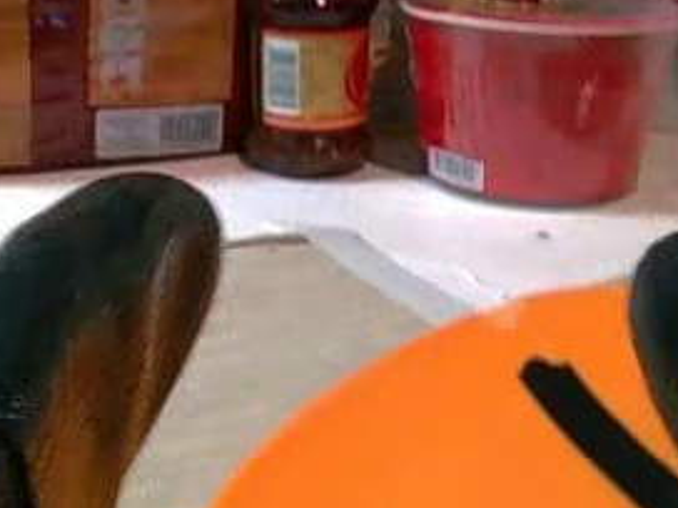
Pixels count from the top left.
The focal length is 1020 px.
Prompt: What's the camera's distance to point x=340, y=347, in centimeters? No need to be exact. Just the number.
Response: 32

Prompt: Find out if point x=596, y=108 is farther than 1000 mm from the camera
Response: no

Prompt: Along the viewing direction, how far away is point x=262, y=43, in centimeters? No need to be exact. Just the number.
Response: 48

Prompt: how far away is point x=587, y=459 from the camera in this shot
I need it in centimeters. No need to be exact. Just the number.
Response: 26

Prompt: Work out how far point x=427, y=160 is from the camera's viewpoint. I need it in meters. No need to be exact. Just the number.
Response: 0.51

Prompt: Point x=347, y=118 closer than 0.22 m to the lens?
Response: no

